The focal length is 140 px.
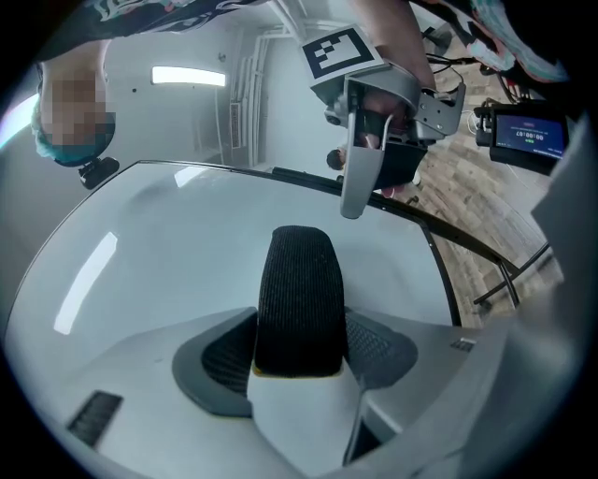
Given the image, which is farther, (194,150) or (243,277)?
(194,150)

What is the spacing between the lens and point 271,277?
0.330 feet

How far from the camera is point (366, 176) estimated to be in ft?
0.367

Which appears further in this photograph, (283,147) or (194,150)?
(283,147)

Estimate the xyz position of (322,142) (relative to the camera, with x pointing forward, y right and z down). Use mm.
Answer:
(2476, 490, -1908)

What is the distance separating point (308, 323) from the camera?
0.268ft

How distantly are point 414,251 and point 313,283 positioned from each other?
6.96 inches

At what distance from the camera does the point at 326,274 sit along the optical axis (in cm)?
10.7

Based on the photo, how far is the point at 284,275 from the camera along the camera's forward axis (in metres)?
0.102

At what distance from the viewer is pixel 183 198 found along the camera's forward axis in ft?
0.600

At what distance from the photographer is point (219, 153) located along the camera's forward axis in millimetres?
2481

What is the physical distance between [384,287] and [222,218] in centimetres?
20.3

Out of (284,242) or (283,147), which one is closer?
(284,242)

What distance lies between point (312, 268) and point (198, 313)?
0.100m

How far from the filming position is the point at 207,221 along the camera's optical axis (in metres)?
0.158

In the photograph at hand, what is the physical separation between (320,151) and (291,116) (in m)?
0.929

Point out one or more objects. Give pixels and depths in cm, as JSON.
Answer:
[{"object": "eraser", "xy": [296, 286], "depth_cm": 9.9}]

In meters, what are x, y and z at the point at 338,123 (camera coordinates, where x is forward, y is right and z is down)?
(0.142, 0.050, -0.141)
